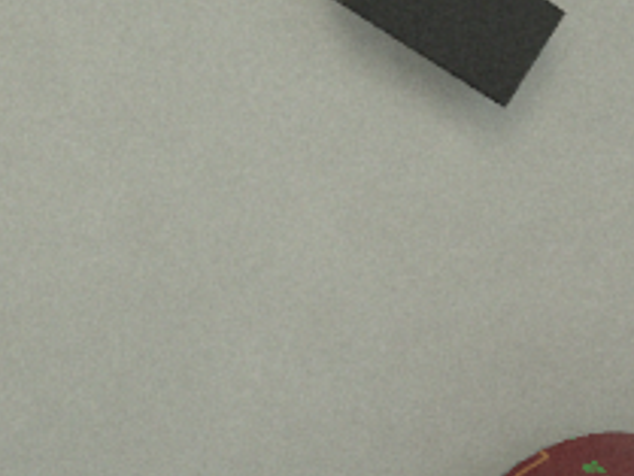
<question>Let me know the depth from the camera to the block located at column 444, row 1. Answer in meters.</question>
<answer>The depth is 0.274m.</answer>
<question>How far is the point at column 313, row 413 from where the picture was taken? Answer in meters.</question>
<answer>0.309m from the camera.</answer>
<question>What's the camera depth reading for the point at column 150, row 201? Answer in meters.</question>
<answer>I'd say 0.289m.</answer>
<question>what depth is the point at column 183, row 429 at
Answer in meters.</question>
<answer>0.304m from the camera.</answer>
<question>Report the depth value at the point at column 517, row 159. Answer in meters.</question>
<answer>Around 0.304m.</answer>
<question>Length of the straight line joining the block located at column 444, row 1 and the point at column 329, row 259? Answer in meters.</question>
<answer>0.056m or so.</answer>
